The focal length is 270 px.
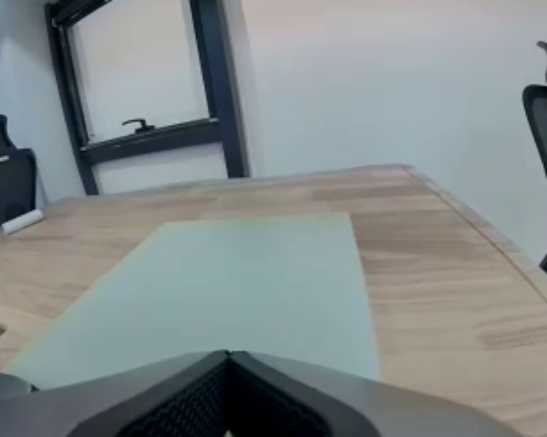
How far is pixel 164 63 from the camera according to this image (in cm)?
99.6

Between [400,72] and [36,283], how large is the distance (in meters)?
1.171

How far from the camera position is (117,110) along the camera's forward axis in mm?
1117

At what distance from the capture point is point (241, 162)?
3.428 ft

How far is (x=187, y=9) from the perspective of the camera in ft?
2.915

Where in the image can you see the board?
(223, 282)

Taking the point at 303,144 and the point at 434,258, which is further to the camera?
the point at 303,144

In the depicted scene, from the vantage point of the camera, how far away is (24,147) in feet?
3.036

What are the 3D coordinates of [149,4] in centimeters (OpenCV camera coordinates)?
(-48.9, -90.4, 89.0)

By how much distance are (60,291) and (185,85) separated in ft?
3.210

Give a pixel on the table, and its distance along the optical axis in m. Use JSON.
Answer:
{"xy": [472, 274], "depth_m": 0.263}

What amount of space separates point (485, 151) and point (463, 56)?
35.5 centimetres

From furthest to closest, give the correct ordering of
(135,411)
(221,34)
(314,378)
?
1. (221,34)
2. (314,378)
3. (135,411)

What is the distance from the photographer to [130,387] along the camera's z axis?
0.071 m

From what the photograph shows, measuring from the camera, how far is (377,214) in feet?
1.434

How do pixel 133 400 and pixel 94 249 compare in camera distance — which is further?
pixel 94 249

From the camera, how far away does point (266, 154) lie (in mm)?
1087

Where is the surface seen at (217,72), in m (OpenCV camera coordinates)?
(-0.194, -0.540, 0.917)

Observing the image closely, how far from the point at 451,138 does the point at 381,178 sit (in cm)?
55.4
